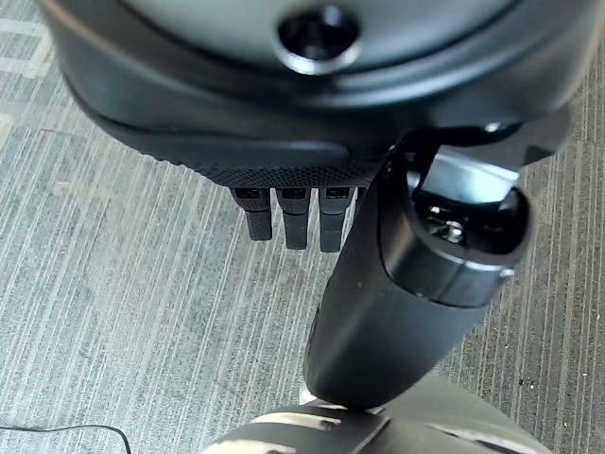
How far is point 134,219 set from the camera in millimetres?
612

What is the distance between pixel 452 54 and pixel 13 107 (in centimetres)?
102.9

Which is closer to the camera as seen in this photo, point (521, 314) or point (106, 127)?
point (106, 127)

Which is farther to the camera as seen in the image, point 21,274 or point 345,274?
point 21,274

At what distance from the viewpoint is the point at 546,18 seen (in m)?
0.038

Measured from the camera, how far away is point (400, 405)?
0.105 metres

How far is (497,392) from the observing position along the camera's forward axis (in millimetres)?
520

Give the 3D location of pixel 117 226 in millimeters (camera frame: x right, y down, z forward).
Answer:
(-421, -28, 611)

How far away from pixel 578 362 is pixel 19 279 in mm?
1113

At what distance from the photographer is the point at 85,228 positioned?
612mm

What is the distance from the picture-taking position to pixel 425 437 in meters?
0.087

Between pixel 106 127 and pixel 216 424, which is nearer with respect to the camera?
pixel 106 127

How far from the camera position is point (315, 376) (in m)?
0.088

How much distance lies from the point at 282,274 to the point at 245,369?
189 millimetres

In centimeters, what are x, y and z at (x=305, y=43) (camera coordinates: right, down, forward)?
(-0.2, -3.1, 4.5)

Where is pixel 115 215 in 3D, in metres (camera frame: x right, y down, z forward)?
(-0.429, -0.053, 0.616)

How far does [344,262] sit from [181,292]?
0.587 metres

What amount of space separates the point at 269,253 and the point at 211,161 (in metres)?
0.524

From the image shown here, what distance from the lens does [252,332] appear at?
557mm

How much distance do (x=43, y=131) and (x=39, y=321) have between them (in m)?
0.429

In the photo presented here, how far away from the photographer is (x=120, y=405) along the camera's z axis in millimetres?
544
